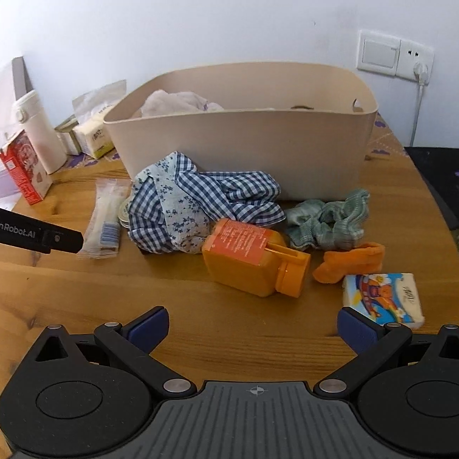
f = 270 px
[request] The orange bottle at pixel 251,258 — real length? Give it in cm. Tell me briefly.
[reply] 7.8 centimeters end to end.
[request] For the log: distance between the beige bin at pixel 267,129 and the orange bottle at pixel 251,258? Give it in cm. Tell me briefly.
[reply] Roughly 11.0 centimeters.
[request] How far from the camera would you say the small printed box at pixel 386,298 is? Give it in cm. Tell me briefly.
[reply] Its depth is about 19.1 centimeters.
